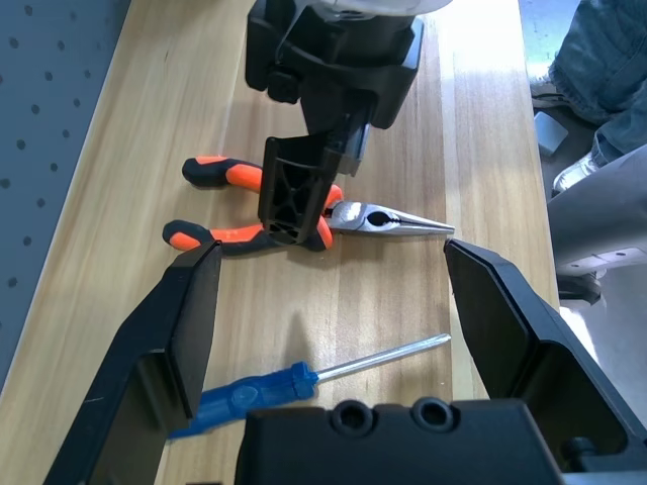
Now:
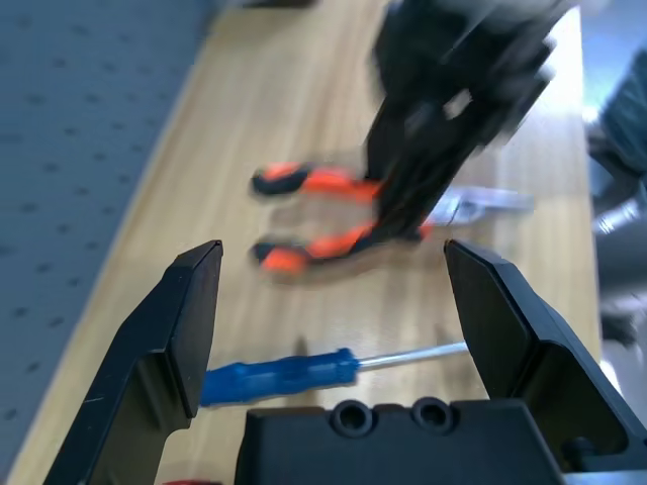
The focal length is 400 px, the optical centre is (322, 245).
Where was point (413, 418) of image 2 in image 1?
on the gripper
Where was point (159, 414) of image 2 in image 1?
on the gripper
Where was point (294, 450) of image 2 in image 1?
on the gripper
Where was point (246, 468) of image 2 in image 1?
on the gripper
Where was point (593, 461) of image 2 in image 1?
on the gripper
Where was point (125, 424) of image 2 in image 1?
on the gripper
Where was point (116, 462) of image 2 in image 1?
on the gripper
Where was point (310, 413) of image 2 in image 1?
on the gripper
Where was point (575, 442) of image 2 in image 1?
on the gripper
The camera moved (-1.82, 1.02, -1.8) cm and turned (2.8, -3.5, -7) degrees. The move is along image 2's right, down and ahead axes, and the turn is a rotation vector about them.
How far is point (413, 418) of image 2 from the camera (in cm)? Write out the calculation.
Match in image 1: it moves with the camera, so can't triangulate
Depth ≈ 6.1 cm
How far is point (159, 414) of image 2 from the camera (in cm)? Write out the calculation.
Match in image 1: it moves with the camera, so can't triangulate
Depth ≈ 8.4 cm
